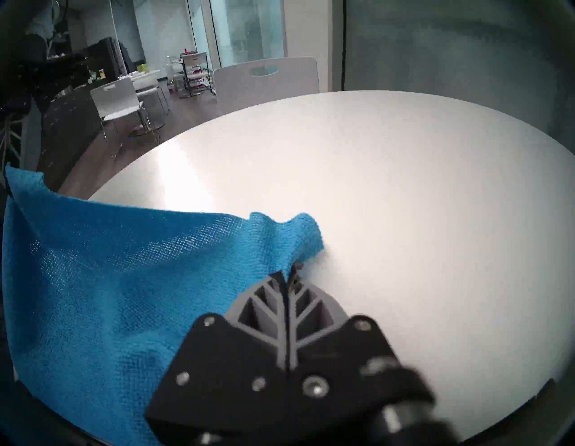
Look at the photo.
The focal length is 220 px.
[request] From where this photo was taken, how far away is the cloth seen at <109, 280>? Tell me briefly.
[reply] I'd estimate 12.9 centimetres.
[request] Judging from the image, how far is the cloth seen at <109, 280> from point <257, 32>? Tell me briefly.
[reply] 229.0 centimetres
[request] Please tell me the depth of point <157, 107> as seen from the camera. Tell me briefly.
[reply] Its depth is about 357.8 centimetres.
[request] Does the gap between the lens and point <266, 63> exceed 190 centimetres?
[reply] No.
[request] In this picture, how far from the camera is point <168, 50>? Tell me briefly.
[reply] It's about 438.6 centimetres away.
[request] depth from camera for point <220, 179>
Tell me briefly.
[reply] Approximately 24.3 centimetres.
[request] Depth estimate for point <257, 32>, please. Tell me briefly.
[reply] Maybe 170.5 centimetres.
